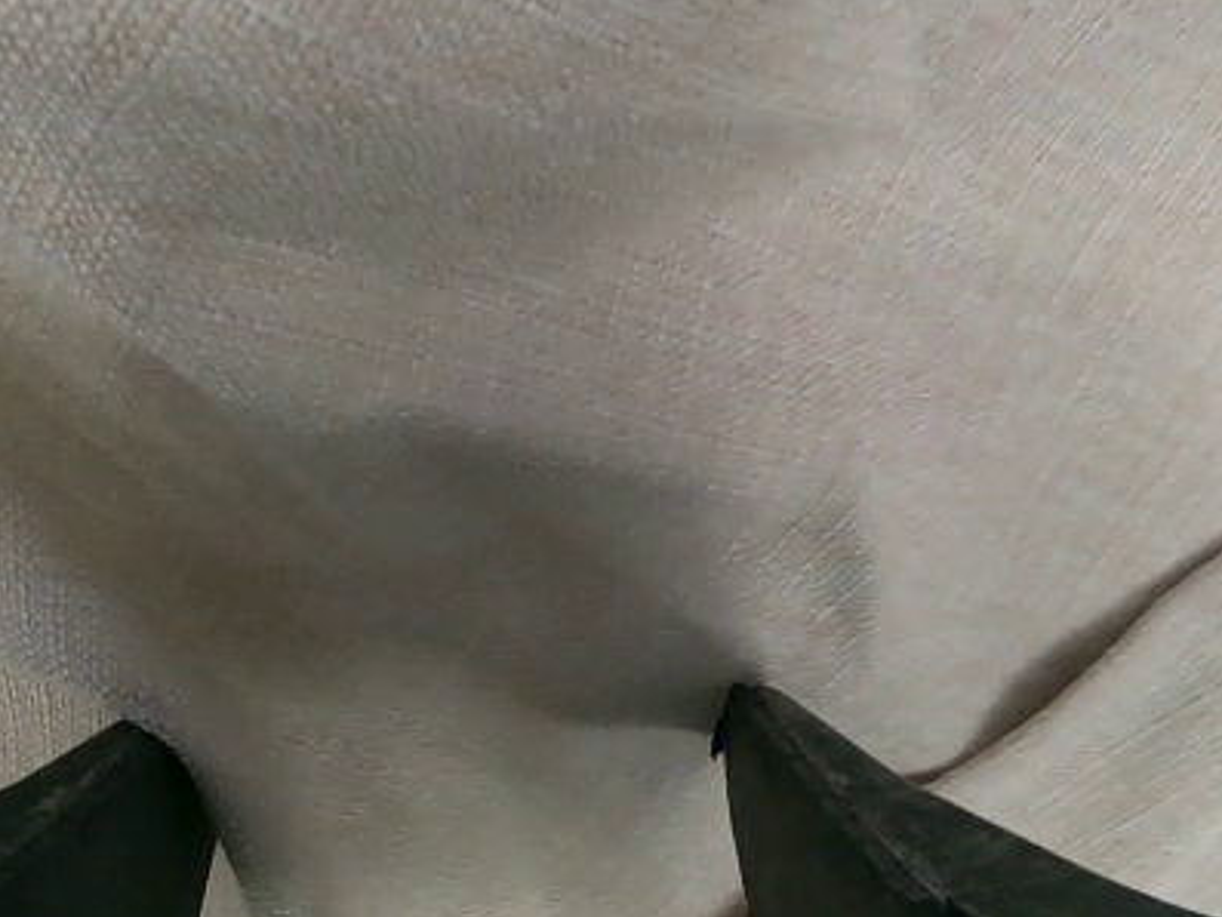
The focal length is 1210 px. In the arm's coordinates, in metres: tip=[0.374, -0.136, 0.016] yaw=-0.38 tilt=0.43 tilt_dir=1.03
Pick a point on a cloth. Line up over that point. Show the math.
Cloth: at (364, 306)
Where the gripper would land: (472, 708)
Gap right in the image ≈ -0.009 m
Gap up in the image ≈ 0.052 m
Image right, in the arm's axes = (cos(yaw), sin(yaw)) = (cos(-0.38), sin(-0.38)) = (0.929, -0.371)
Image up, in the arm's axes = (-sin(yaw), cos(yaw)) = (0.371, 0.929)
Move = gap right × image right + gap up × image up = -0.009 × (0.929, -0.371) + 0.052 × (0.371, 0.929) = (0.011, 0.052) m
Goal = tip + move = (0.374, -0.136) + (0.011, 0.052) = (0.385, -0.084) m
Length of the move = √(0.011² + 0.052²) = 0.053 m
Lined up before the move (within 0.02 m)? 0.053 ≥ 0.02, so no
